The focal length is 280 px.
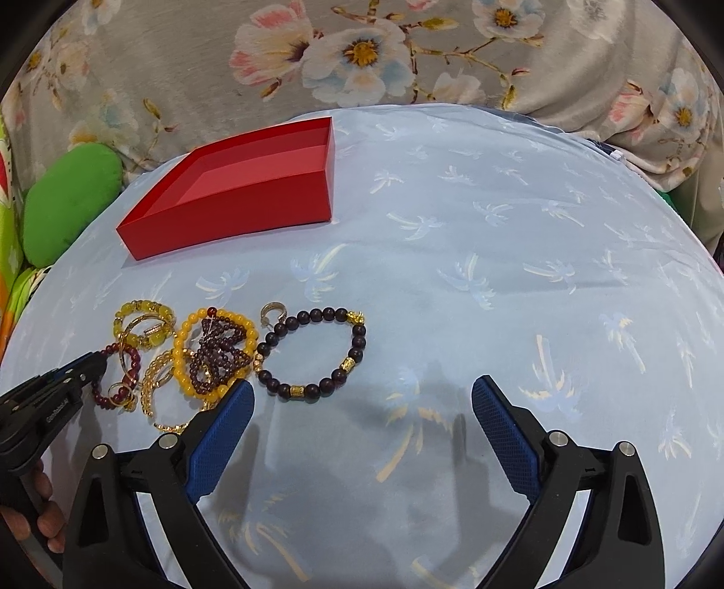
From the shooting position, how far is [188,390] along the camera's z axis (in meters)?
0.131

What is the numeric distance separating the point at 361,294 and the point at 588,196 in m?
0.356

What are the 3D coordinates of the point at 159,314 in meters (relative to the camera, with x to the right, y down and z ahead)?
(-0.167, 0.008, 0.184)

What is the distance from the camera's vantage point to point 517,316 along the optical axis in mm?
161

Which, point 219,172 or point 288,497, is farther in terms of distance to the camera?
point 219,172

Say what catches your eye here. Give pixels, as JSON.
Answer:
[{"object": "dark bead bracelet", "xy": [317, 351]}]

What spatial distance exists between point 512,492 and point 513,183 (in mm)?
322

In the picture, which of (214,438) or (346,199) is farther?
(346,199)

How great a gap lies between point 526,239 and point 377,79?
47.7 centimetres

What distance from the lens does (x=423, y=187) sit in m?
0.276

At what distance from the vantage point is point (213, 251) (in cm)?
22.9

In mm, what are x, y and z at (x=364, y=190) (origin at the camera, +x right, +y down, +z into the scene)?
(1, -121, 279)

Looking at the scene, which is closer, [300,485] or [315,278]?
[300,485]

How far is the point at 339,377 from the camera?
0.461ft

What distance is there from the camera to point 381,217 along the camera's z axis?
242mm

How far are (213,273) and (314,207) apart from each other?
0.337 ft

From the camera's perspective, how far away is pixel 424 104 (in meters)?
0.462

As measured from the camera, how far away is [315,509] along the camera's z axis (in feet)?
0.335
